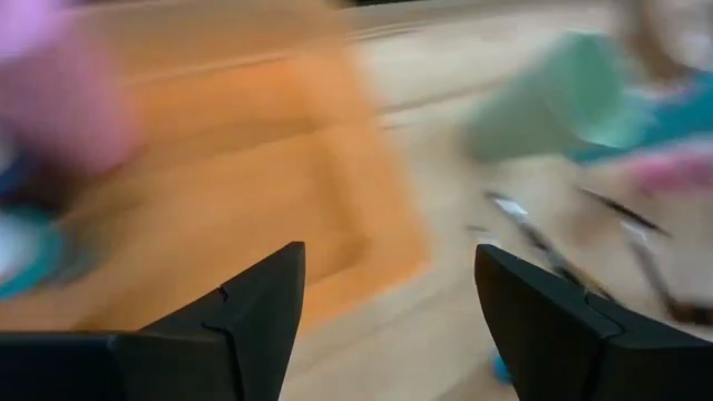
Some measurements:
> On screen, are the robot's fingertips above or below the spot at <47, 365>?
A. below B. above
B.
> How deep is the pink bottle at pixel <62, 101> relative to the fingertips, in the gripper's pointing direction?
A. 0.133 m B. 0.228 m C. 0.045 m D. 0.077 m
C.
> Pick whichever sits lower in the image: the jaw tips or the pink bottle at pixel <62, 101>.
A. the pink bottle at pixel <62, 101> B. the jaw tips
B.
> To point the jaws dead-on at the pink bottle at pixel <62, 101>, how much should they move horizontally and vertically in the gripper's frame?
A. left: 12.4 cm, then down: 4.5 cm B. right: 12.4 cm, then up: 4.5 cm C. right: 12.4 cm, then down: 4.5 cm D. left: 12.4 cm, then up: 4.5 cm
D.
